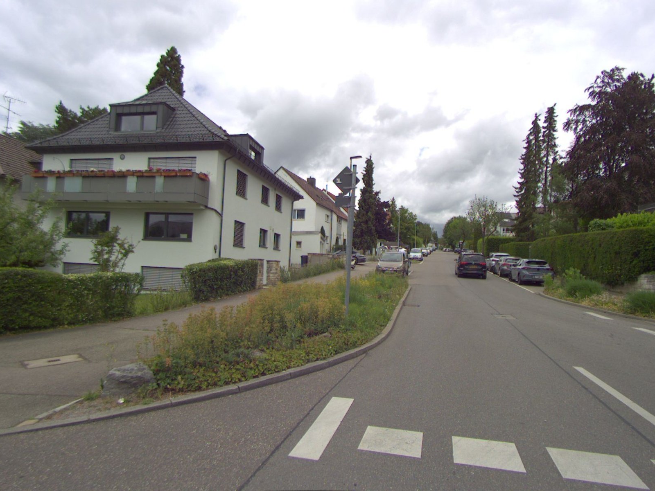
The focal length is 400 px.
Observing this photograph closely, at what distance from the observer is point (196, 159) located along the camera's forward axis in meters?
20.1

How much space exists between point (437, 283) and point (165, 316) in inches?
542

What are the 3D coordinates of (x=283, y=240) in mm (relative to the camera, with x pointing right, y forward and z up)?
(-3508, 31415, 361)

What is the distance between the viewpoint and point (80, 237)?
2116 cm

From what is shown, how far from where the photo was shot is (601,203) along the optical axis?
137ft

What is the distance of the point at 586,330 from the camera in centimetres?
878

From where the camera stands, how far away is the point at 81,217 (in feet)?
79.9

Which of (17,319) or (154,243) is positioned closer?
(17,319)

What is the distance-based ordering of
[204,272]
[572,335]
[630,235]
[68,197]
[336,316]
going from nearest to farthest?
[336,316] → [572,335] → [204,272] → [630,235] → [68,197]

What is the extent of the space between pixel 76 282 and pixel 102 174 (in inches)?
503

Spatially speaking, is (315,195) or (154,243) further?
(315,195)

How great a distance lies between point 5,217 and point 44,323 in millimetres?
3742

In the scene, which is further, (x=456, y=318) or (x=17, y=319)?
(x=456, y=318)

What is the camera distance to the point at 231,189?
72.2 feet

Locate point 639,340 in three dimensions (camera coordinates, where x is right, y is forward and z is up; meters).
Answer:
(6.03, 8.02, -1.76)

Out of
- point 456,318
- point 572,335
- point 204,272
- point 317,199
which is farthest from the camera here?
point 317,199

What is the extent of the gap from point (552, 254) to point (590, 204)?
888 inches

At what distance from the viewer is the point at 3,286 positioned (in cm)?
768

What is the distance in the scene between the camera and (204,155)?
2006 cm

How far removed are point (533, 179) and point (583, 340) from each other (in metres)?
45.5

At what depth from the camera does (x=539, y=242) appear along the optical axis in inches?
1236

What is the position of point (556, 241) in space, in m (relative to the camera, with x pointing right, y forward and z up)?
(14.88, 26.88, 0.27)

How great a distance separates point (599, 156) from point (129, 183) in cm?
4211
